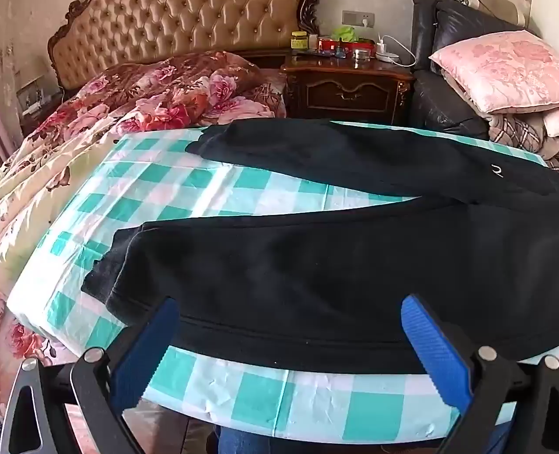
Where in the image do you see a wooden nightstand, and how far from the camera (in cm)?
(345, 87), 102.5 cm

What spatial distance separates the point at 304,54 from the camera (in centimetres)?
110.7

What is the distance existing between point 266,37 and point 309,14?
266 millimetres

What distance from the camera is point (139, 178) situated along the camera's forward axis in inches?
20.52

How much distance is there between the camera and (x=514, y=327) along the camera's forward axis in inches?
8.80

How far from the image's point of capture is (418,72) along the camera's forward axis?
95.6cm

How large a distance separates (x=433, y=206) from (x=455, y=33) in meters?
1.055

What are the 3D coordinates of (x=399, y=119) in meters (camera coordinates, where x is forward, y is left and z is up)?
(1.092, -0.550, 0.496)

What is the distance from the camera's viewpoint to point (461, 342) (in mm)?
69

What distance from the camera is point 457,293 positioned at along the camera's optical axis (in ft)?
0.901

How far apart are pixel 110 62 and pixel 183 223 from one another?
1824mm

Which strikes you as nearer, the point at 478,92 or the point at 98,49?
the point at 478,92

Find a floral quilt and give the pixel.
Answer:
(73, 162)

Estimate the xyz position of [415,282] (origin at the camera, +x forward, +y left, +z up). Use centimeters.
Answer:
(29.7, -16.5, -6.8)

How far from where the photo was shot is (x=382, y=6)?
3.305 feet

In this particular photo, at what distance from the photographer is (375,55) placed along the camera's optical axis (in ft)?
3.493

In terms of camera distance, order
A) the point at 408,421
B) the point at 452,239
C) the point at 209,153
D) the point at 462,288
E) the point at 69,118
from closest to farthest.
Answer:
the point at 408,421
the point at 462,288
the point at 452,239
the point at 209,153
the point at 69,118

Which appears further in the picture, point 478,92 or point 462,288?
point 478,92

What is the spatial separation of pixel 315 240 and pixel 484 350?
297 millimetres
